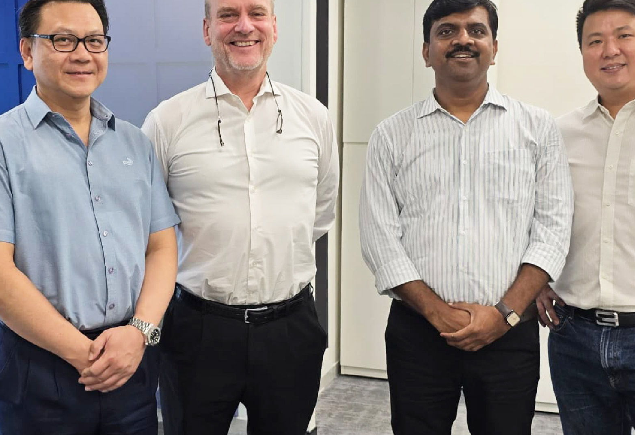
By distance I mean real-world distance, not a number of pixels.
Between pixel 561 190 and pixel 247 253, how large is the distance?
83cm

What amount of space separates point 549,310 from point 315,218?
0.74 metres

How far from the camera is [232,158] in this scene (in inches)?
77.2

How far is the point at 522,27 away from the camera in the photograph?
3.85 meters

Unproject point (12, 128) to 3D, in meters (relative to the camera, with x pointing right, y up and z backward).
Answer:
(-0.64, 0.19, -1.61)

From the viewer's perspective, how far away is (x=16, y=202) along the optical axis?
5.17ft

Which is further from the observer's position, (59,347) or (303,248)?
(303,248)

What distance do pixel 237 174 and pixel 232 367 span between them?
497 mm

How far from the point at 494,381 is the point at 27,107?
1275 millimetres

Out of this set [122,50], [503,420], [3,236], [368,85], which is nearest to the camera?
[3,236]

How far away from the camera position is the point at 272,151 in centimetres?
199

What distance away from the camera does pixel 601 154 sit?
1.88 m

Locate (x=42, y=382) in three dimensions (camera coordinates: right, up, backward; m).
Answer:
(-0.57, -0.35, -1.60)

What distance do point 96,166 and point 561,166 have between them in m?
1.14

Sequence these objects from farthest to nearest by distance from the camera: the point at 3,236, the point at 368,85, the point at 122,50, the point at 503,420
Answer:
the point at 368,85 > the point at 122,50 > the point at 503,420 > the point at 3,236

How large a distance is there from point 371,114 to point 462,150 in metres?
1.95

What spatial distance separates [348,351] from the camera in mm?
4077

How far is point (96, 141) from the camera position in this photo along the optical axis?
1699 millimetres

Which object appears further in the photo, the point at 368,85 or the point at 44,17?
the point at 368,85

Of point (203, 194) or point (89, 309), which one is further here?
point (203, 194)

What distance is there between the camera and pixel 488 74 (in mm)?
3787

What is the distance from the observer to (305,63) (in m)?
2.92

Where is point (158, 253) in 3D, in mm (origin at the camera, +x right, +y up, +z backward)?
(-376, -86, -1800)
